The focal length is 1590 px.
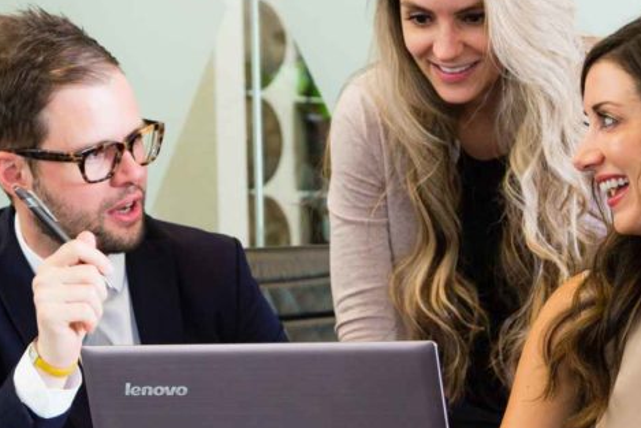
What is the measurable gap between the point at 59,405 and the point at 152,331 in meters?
0.35

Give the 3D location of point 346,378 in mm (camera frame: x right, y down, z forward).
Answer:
(21, 134, 1300)

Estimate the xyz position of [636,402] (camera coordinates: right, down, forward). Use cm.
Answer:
(37, 22, 185)

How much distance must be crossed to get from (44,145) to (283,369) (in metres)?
0.86

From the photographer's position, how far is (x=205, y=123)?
3.61m

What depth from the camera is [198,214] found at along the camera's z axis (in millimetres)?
3628

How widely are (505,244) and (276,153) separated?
4.22 feet

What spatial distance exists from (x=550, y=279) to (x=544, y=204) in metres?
0.11

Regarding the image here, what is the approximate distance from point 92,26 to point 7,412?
2079 mm

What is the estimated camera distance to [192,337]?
85.0 inches

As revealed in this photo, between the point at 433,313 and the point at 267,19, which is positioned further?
the point at 267,19

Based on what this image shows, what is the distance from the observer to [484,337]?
235cm

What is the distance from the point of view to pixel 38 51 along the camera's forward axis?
7.00ft

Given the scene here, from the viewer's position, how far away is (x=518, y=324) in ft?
7.55

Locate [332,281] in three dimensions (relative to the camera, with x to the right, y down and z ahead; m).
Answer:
(0.02, 0.11, 2.50)

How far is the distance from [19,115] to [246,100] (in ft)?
4.84

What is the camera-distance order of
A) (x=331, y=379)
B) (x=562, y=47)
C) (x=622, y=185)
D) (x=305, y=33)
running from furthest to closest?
(x=305, y=33) > (x=562, y=47) > (x=622, y=185) > (x=331, y=379)

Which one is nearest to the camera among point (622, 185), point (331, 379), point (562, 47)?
point (331, 379)

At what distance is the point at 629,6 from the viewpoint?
10.3 feet

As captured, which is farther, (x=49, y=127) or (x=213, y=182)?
(x=213, y=182)

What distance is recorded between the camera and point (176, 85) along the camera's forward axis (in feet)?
11.9

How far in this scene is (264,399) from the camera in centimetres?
134

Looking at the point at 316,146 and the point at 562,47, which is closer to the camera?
the point at 562,47
